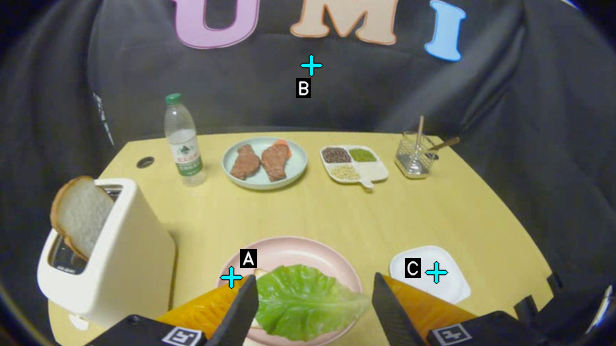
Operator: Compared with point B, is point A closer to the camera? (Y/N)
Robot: Y.
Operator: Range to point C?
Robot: Approx. 0.324 meters.
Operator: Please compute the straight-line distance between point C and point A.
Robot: Approx. 0.339 meters.
